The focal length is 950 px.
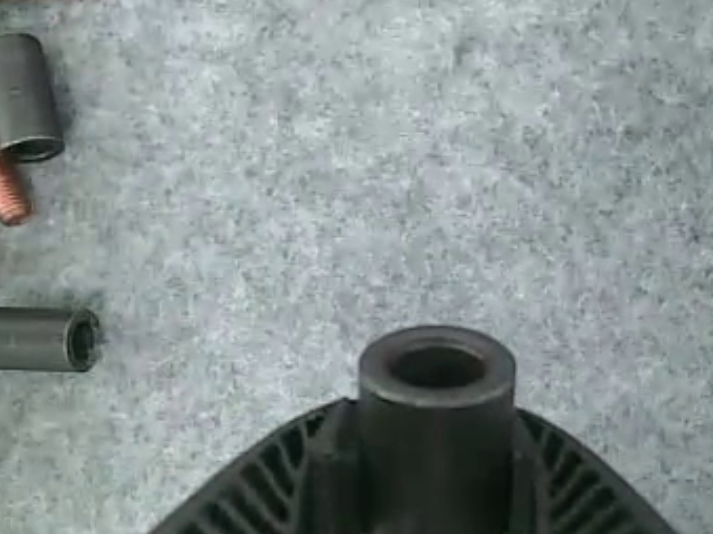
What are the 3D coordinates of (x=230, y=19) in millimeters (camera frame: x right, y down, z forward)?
(-36, -72, 287)

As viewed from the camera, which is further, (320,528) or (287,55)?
(287,55)

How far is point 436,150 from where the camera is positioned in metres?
0.264

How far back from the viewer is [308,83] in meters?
0.277

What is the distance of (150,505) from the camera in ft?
0.910

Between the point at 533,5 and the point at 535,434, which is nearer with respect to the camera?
the point at 535,434

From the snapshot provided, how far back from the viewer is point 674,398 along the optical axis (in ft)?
0.778

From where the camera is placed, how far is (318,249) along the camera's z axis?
0.889ft

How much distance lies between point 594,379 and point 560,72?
0.084 metres

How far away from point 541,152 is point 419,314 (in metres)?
0.056

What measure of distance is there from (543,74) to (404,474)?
0.164m

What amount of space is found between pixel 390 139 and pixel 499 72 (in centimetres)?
3.6

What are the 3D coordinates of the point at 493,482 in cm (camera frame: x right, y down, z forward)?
(1.8, 2.8, 12.3)

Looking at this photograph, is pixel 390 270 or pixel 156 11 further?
pixel 156 11

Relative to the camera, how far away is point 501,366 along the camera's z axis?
12.5cm

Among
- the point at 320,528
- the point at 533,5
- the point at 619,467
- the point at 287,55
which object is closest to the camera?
the point at 320,528

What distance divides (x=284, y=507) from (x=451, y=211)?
159 mm

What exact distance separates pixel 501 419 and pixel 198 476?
0.561 feet

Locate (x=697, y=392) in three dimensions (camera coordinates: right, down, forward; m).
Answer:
(0.088, 0.032, 0.236)

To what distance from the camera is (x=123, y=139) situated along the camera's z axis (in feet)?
0.961

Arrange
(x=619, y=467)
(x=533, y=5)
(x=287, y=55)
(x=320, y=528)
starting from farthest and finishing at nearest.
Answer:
(x=287, y=55) > (x=533, y=5) > (x=619, y=467) > (x=320, y=528)

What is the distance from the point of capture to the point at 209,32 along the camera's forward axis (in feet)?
0.947

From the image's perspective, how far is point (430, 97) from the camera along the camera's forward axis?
10.47 inches
